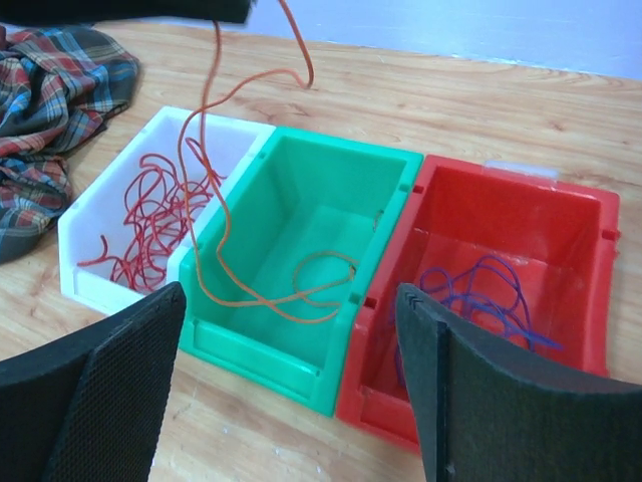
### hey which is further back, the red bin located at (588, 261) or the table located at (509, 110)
The table.

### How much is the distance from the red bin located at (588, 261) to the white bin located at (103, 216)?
13.6 inches.

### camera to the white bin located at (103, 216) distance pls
13.6 inches.

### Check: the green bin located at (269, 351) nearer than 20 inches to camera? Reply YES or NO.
YES.

